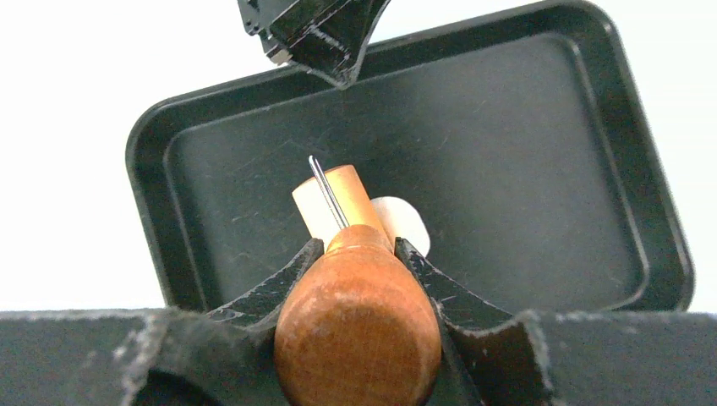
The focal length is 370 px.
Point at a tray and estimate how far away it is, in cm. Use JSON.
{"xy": [486, 124], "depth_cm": 26.7}
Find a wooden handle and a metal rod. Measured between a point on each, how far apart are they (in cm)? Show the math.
Wooden handle: at (357, 342), depth ≈ 6.0 cm
Metal rod: at (320, 175), depth ≈ 19.2 cm
Offset in the image plane ≈ 4.4 cm
Depth offset = 19.2 - 6.0 = 13.2 cm
Distance = √(offset in the image plane² + depth offset²) = √(4.4² + 13.2²) = 13.9 cm
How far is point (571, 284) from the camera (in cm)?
26.5
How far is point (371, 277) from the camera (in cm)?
6.6
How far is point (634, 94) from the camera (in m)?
0.25
